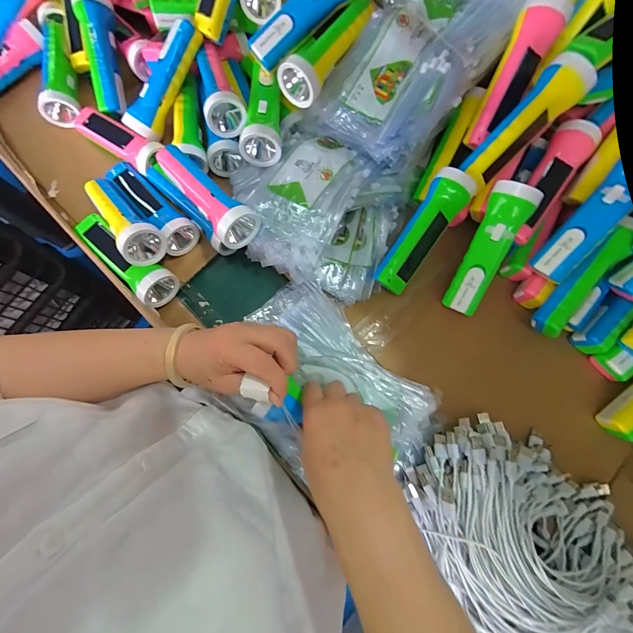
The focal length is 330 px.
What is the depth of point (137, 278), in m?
0.432
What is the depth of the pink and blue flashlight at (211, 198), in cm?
44.2
